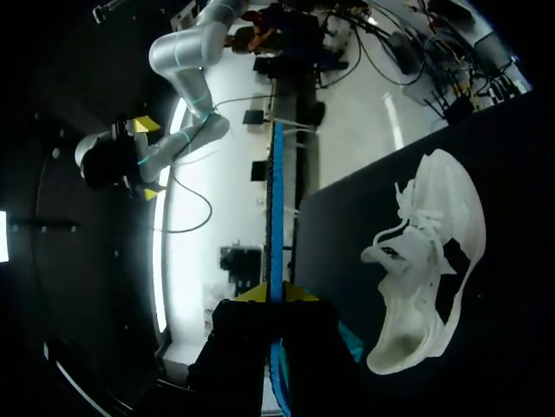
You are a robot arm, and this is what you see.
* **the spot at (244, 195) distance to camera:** 3.15 metres
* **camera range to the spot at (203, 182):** 3.07 metres
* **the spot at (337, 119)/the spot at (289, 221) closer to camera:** the spot at (337, 119)
